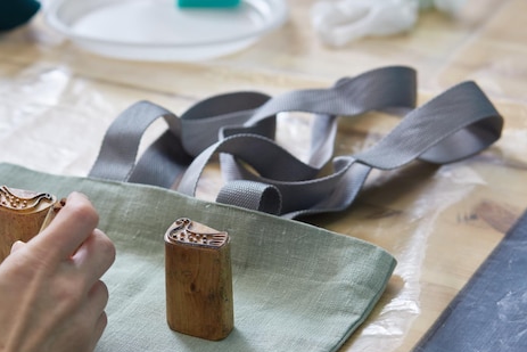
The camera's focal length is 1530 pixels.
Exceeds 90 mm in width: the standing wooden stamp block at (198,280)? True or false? false
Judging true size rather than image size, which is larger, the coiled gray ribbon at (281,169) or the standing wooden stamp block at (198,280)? the coiled gray ribbon
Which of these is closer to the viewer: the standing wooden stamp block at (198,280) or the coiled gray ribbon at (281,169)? the standing wooden stamp block
